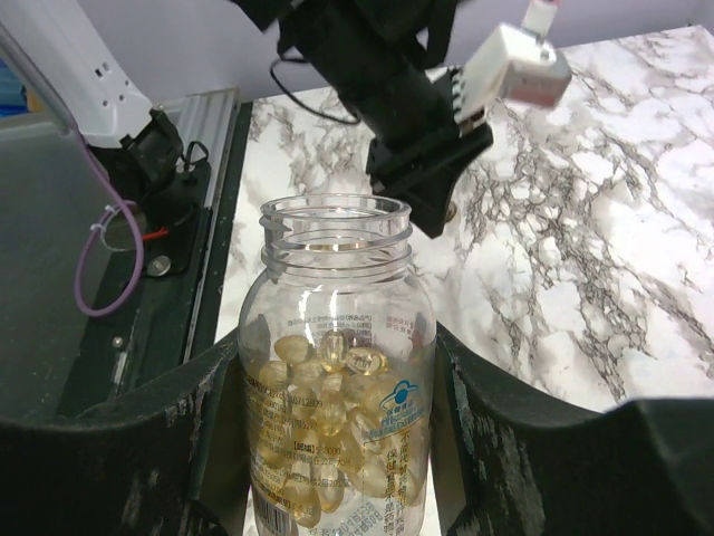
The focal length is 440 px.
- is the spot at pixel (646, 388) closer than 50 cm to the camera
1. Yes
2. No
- 1. Yes
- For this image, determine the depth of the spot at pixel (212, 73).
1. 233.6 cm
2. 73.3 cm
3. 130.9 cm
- 2. 73.3 cm
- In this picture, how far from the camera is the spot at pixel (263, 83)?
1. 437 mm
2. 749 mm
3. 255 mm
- 2. 749 mm
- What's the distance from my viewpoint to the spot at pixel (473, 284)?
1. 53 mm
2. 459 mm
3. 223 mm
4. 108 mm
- 2. 459 mm
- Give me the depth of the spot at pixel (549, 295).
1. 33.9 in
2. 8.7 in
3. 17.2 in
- 3. 17.2 in
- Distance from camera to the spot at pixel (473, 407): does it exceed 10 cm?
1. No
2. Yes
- 1. No
